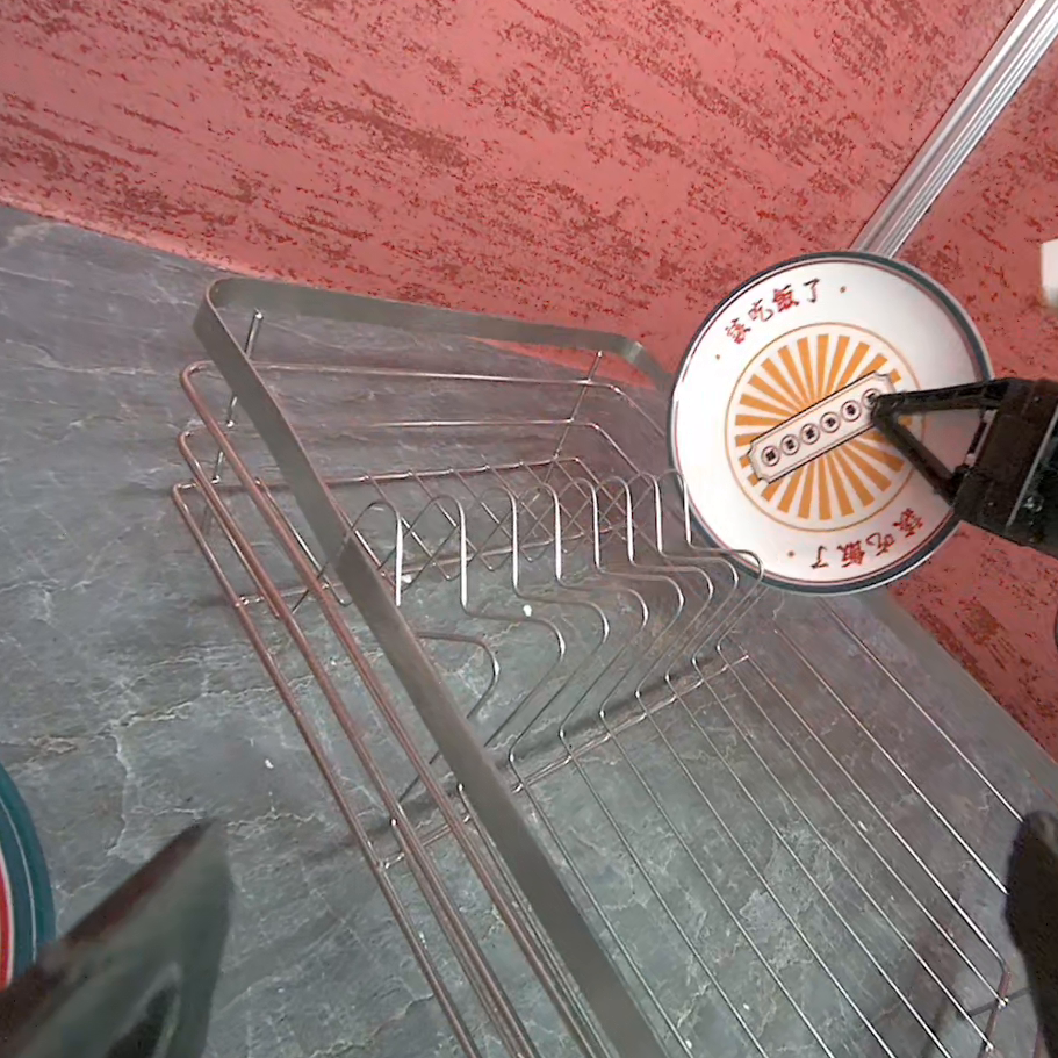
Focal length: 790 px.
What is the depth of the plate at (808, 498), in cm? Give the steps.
Real size ≈ 17.7 cm
Edge pixels: (784, 587), (861, 254)
Size in pixels = √((861 − 784)² + (587 − 254)²) = 342 px
Distance from the camera = focal length × real size ÷ size in pixels = 790 × 17.7 ÷ 342 = 40.9 cm
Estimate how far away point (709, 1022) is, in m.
0.308
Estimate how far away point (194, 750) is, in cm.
27.7
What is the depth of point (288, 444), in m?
0.251
